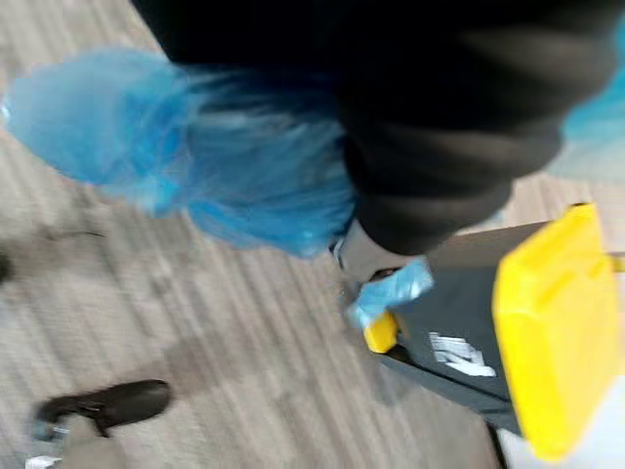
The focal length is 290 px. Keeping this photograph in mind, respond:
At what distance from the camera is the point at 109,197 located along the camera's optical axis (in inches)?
19.90

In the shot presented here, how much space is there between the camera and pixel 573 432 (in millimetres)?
404

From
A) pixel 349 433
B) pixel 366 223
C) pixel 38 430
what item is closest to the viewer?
pixel 366 223

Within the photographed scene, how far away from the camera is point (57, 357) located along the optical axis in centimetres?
45.2

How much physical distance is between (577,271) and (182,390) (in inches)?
26.75

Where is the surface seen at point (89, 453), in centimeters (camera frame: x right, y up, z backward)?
(-36.9, -33.0, -45.5)

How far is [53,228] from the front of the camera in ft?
1.518

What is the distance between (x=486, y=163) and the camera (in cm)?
4.8

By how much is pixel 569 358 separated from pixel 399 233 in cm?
47.9

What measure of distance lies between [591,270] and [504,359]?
0.627 feet

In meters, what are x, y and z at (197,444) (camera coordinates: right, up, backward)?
(-0.239, -0.378, -0.556)

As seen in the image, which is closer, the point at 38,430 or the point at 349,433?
the point at 38,430

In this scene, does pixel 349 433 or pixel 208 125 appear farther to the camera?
pixel 349 433

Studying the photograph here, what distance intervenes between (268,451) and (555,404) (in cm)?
53.4

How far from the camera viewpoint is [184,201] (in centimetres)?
9.7

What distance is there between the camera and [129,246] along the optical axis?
51.7 cm

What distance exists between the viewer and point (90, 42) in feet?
1.619

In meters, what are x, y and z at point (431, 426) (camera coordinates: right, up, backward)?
(0.319, -0.546, -0.884)

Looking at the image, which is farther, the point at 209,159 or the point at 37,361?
the point at 37,361

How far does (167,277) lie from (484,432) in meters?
1.128

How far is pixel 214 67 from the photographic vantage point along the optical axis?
68mm

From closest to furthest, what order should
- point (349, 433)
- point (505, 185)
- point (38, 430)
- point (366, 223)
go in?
point (505, 185), point (366, 223), point (38, 430), point (349, 433)

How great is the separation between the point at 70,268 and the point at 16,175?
0.159 m
